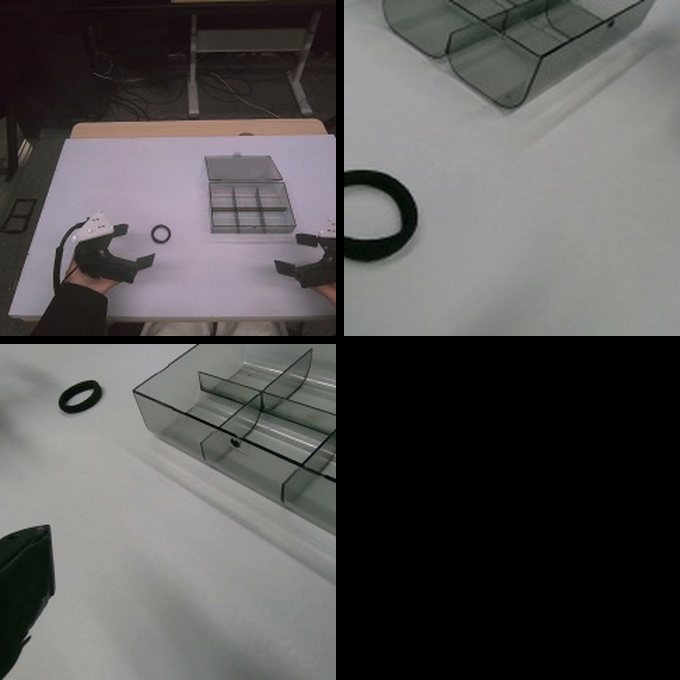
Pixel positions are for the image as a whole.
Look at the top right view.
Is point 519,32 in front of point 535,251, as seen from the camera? no
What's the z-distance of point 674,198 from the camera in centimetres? 27.7 cm
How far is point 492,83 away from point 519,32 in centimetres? 8.0 cm
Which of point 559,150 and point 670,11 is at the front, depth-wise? point 559,150
